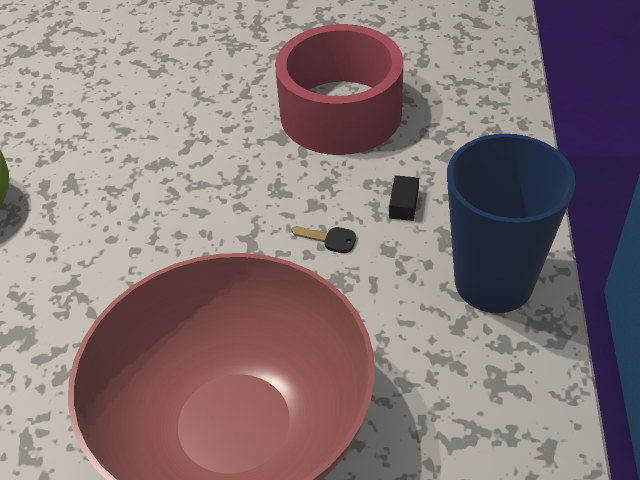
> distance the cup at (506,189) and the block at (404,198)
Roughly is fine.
I get 0.08 m.
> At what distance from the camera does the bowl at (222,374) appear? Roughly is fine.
The depth is 0.52 m.
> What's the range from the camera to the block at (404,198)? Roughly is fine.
Estimated at 0.60 m.
